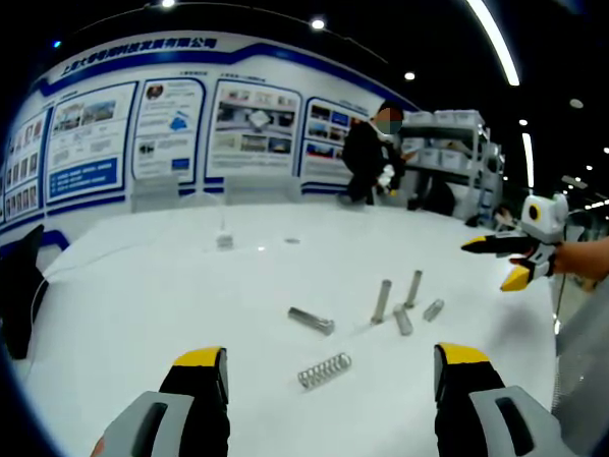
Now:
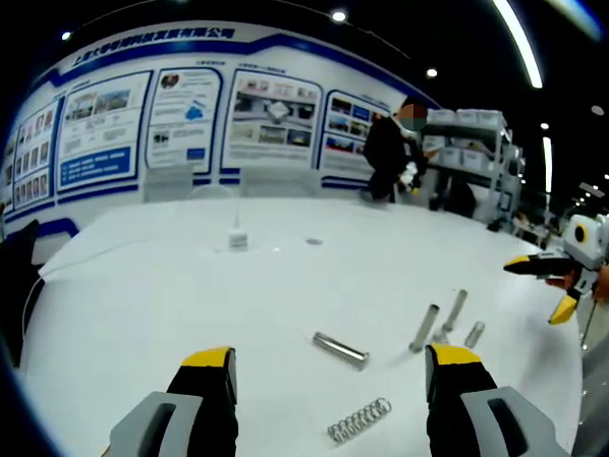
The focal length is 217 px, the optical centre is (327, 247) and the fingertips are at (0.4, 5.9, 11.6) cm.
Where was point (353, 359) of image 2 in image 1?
[320, 327]
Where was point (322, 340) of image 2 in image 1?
[295, 313]
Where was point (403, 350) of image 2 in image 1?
[366, 322]
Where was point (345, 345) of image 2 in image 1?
[314, 316]
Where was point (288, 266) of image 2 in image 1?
[269, 261]
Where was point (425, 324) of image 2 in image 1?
[381, 299]
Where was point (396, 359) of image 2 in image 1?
[359, 328]
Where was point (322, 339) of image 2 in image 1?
[295, 312]
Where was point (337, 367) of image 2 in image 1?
[307, 333]
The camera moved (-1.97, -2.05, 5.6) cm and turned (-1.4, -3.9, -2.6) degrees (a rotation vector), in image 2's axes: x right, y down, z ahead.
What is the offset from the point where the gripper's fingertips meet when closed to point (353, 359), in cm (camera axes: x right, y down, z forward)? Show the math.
Same point in image 1: (320, 327)
Lens distortion: too large to triangulate
Depth ≈ 18.2 cm
Right of the camera ≈ 2.5 cm
Down from the camera ≈ 10.5 cm
Offset = (right, down, depth) − fingertips = (2.5, 10.5, 18.2) − (0.4, 5.9, 11.6) = (2.1, 4.6, 6.6) cm
Is that point where the fingertips would close? no
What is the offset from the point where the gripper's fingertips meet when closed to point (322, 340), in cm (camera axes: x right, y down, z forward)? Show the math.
Same point in image 1: (295, 313)
Lens distortion: too large to triangulate
Depth ≈ 20.0 cm
Right of the camera ≈ -0.5 cm
Down from the camera ≈ 9.2 cm
Offset = (right, down, depth) − fingertips = (-0.5, 9.2, 20.0) − (0.4, 5.9, 11.6) = (-0.9, 3.3, 8.4) cm
Is that point where the fingertips would close? no
